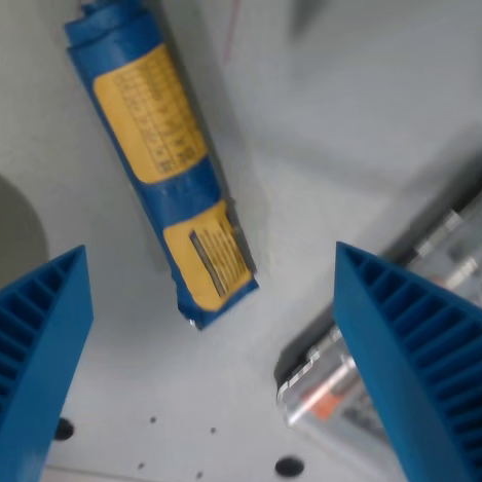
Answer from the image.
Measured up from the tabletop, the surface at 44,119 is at 0.000 m.
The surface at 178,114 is 0.027 m above the tabletop.
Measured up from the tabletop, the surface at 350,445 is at 0.022 m.
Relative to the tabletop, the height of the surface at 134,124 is 0.029 m.
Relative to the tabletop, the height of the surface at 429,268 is 0.016 m.
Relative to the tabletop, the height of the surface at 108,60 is 0.028 m.
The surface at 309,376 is 0.015 m above the tabletop.
